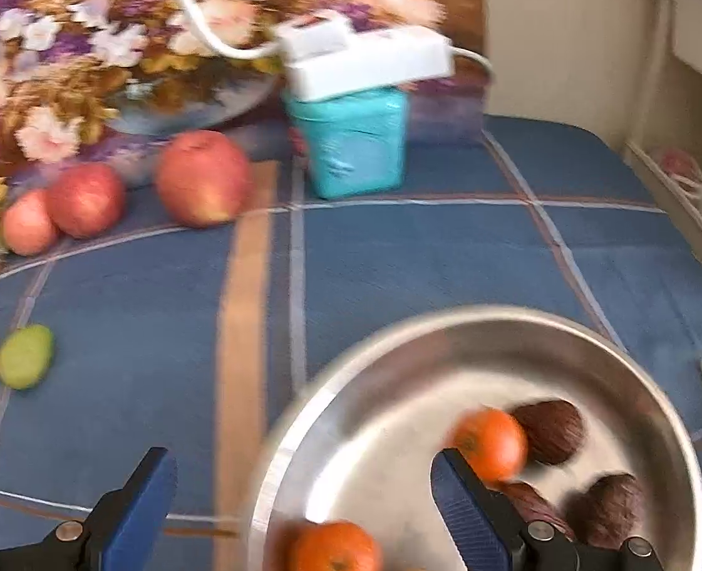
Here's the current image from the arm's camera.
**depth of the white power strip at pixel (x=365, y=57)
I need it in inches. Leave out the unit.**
9.1

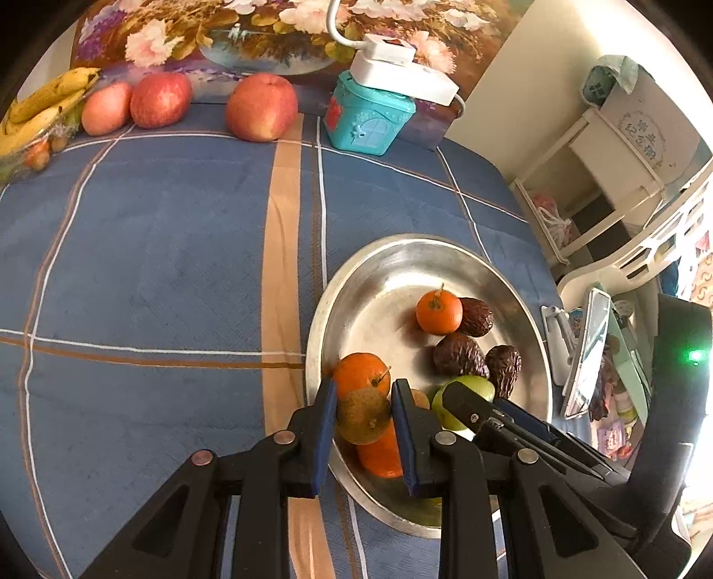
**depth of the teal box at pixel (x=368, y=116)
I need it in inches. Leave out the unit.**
9.2

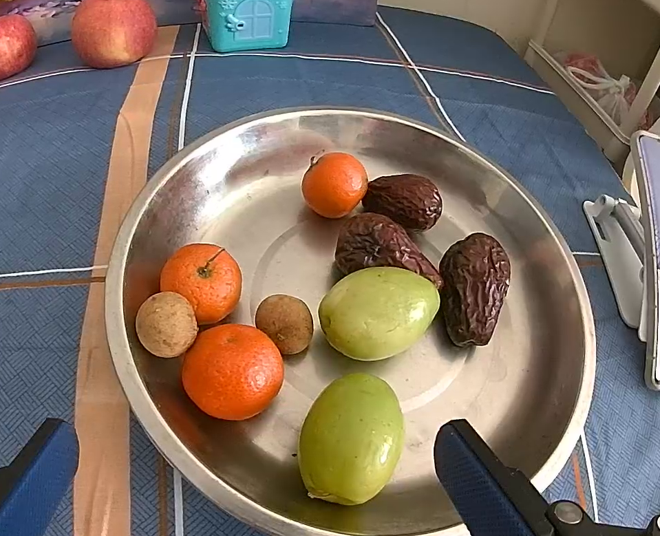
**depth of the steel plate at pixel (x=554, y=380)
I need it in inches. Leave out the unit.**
7.2

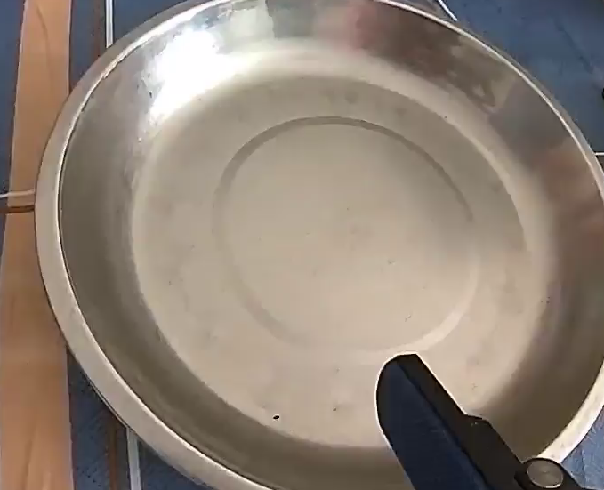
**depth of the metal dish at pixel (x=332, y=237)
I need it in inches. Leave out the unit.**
8.6

